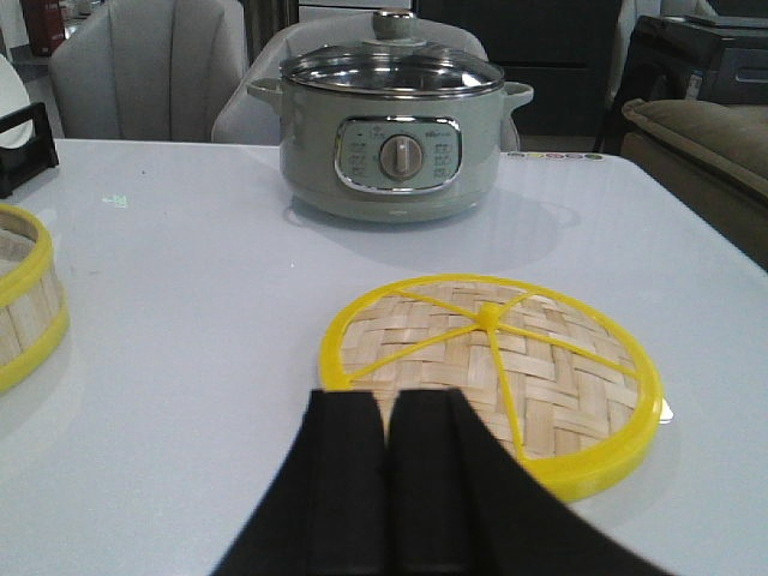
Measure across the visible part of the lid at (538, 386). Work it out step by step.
Real span ≈ 21.5 cm
Opposite edges: (346, 307), (654, 435)
Span in pixels = √((654 − 346)² + (435 − 307)²) = 334 px
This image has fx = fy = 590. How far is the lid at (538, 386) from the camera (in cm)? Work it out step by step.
Distance from the camera = focal length × real span ÷ span in pixels = 590 × 21.5 ÷ 334 = 38.0 cm
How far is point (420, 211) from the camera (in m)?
0.584
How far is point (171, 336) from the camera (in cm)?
43.1
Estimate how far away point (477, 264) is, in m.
0.550
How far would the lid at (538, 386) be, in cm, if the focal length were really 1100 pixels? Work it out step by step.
Distance from the camera = focal length × real span ÷ span in pixels = 1100 × 21.5 ÷ 334 = 70.8 cm
